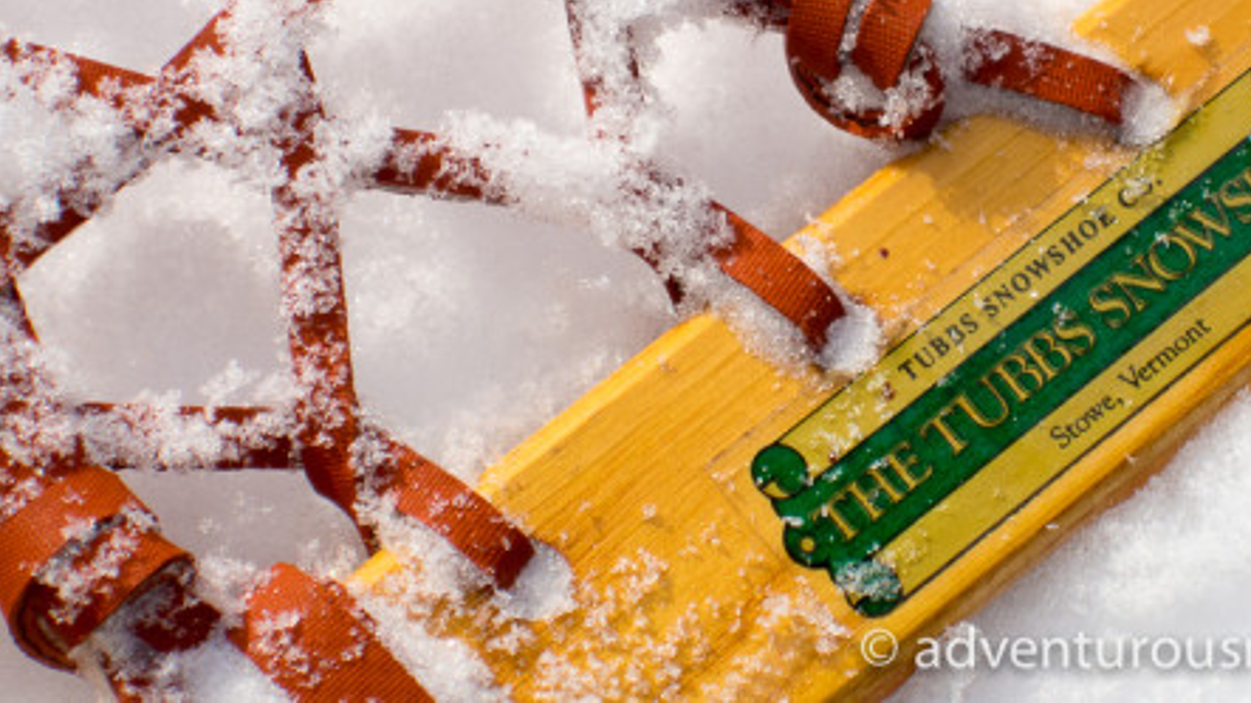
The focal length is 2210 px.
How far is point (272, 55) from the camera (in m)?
0.211
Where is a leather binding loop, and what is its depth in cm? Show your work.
Position in the image: (77, 563)
Opposite edges: (7, 619), (145, 506)
Apparent size = sqrt((145 - 7)**2 + (619 - 506)**2) = 178 px
Real size ~ 1.6 cm
Distance from the camera = focal length * real size / apparent size = 2210 * 1.6 / 178 = 19.9 cm
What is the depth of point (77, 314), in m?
0.232
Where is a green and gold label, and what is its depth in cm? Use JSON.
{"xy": [1074, 331], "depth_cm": 21.4}
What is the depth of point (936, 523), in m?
0.211
